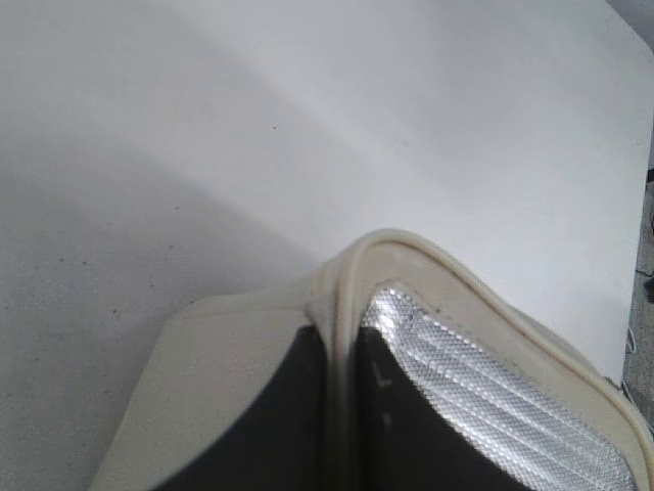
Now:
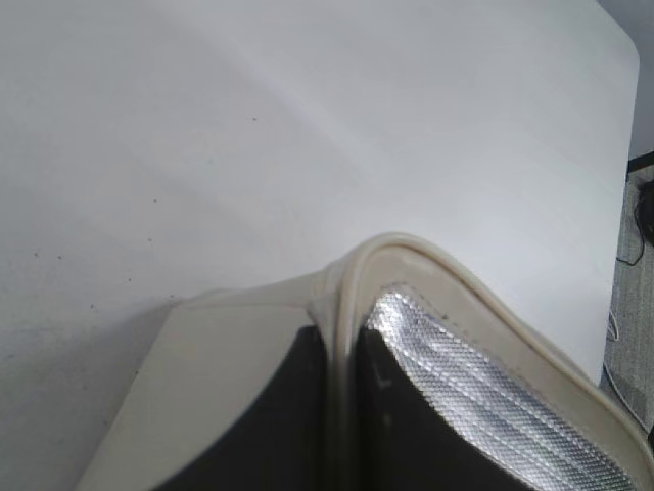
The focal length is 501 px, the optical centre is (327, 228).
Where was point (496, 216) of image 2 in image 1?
[511, 225]
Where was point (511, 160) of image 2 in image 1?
[526, 169]
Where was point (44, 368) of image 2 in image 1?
[68, 372]
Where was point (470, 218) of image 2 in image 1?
[485, 227]
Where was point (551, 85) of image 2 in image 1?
[566, 95]
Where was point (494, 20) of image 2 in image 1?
[508, 31]
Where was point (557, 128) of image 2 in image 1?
[572, 137]
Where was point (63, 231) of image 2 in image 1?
[88, 238]
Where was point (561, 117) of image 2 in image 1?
[576, 126]
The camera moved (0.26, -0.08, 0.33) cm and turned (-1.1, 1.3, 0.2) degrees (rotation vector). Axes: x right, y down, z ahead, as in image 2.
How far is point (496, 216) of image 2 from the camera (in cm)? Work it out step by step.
Same point in image 1: (511, 225)
Lens distortion: small
Corrected for the turn = (511, 225) rotated by (1.1, -1.3, -0.2) degrees = (498, 215)
Shift in x = 498 - 496 = 2 px, too small to triangulate
Depth ~ 36.9 cm
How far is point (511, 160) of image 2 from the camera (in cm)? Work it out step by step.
Same point in image 1: (526, 169)
Lens distortion: small
Corrected for the turn = (526, 169) rotated by (1.1, -1.3, -0.2) degrees = (513, 159)
Shift in x = 513 - 511 = 2 px, too small to triangulate
Depth ~ 39.5 cm
